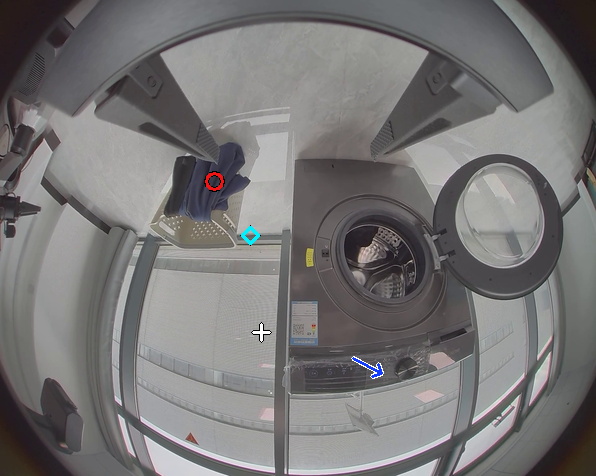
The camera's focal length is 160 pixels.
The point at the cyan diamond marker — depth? 133.3 cm
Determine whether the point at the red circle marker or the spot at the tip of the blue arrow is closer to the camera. the spot at the tip of the blue arrow
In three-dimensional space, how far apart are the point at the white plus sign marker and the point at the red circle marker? 103.7 cm
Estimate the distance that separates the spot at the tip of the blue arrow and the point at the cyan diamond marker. 125.5 cm
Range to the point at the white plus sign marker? 105.5 cm
